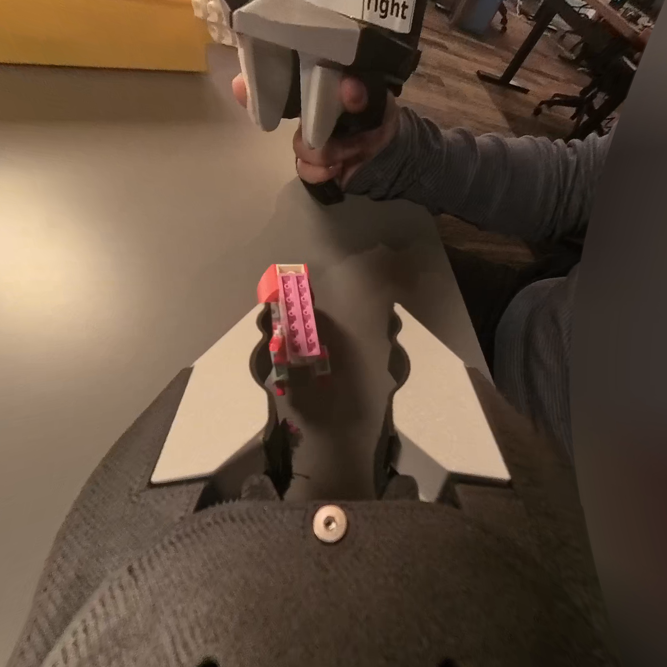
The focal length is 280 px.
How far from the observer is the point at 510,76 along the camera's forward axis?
8.085 ft

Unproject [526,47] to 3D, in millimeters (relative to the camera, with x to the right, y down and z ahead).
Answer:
(1591, -2363, 2312)

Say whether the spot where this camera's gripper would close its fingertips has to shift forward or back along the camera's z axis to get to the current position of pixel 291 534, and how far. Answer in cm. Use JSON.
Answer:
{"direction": "back", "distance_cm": 10.3}

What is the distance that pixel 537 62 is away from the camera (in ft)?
10.39

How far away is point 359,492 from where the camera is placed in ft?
0.53

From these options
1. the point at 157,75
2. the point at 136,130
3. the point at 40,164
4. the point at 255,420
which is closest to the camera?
the point at 255,420

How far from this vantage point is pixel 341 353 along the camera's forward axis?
0.649ft

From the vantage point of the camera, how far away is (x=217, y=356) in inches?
3.78

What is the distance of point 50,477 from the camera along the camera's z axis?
128 millimetres

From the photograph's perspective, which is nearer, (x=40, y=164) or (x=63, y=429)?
(x=63, y=429)

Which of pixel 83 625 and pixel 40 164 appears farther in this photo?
pixel 40 164

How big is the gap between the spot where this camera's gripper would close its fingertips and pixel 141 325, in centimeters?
11.7

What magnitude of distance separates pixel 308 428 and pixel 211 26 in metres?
0.19

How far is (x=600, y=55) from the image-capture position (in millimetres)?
1872

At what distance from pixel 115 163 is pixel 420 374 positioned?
0.27 m

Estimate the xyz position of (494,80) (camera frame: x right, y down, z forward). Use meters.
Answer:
(1.415, -2.222, 2.460)

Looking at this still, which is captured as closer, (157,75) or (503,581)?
(503,581)

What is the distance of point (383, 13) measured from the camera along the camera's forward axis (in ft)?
0.65

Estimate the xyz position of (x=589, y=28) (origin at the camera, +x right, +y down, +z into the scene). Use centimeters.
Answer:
(164.4, -196.1, 180.0)

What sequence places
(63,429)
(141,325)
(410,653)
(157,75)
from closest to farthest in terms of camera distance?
(410,653), (63,429), (141,325), (157,75)

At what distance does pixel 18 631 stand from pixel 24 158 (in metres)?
0.27

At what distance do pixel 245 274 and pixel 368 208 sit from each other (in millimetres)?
144

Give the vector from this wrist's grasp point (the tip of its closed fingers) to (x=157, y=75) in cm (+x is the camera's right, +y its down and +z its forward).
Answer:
(-17.0, -23.4, 11.8)

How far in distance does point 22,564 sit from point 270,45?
10.73 inches

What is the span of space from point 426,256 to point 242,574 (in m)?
0.27

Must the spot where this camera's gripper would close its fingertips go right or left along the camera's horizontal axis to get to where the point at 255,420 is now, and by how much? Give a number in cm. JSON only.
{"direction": "left", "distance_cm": 2.1}

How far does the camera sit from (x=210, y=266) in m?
0.20
